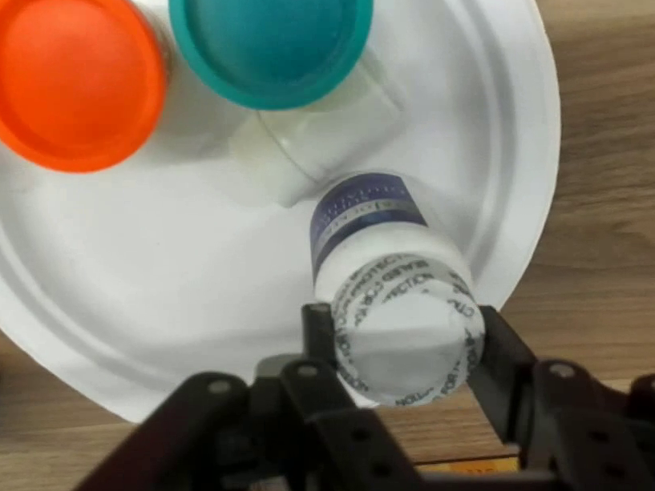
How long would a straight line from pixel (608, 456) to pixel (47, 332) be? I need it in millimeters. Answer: 203 mm
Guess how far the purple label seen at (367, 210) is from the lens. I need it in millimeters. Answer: 177 mm
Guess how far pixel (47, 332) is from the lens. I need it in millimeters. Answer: 225 mm
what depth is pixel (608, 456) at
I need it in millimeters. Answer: 93 mm
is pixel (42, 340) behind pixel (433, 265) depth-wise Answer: yes
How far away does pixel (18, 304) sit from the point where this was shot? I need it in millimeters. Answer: 218 mm
